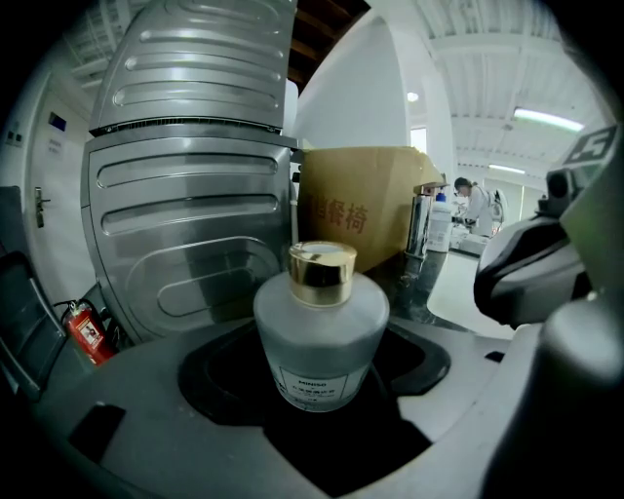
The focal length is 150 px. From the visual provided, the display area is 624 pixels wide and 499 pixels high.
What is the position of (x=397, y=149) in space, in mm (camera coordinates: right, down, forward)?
(222, -268, 325)

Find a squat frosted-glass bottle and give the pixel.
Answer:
(322, 336)

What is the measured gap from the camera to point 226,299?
0.339m

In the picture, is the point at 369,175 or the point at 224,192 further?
the point at 369,175

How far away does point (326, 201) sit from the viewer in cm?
53.8

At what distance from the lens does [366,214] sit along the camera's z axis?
43.4 cm

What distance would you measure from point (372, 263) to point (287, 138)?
0.440m

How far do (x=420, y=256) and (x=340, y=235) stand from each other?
0.273 metres

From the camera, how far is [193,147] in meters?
0.208

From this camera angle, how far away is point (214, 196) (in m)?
0.266

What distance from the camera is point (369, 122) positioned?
2.683 feet

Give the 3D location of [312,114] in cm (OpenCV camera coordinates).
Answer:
(-2.6, -132.3, 115.7)

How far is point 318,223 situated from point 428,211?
40.4 cm

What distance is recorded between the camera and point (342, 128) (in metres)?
0.979

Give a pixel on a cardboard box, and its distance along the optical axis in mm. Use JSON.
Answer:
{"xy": [361, 210], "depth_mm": 442}

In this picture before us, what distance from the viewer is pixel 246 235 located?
338 mm

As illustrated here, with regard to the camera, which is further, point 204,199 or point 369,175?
point 369,175

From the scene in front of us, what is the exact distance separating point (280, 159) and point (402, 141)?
0.848m

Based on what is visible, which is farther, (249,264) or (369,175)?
(369,175)

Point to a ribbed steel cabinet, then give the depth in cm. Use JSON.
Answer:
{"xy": [186, 215], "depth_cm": 24.0}
